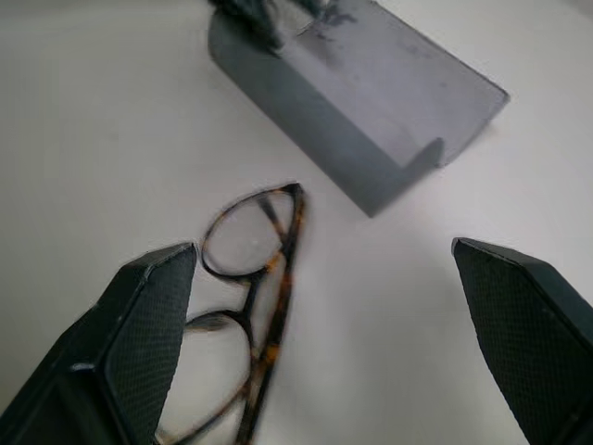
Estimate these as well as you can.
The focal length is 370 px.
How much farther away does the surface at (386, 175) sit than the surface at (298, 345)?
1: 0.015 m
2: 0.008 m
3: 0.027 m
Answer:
3
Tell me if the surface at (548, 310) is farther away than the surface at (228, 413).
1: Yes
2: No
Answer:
2
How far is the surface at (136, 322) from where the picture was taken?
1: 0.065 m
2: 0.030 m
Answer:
1
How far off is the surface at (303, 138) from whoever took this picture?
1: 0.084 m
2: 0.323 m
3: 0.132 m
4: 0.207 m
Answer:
4
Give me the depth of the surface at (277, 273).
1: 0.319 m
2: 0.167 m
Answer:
2
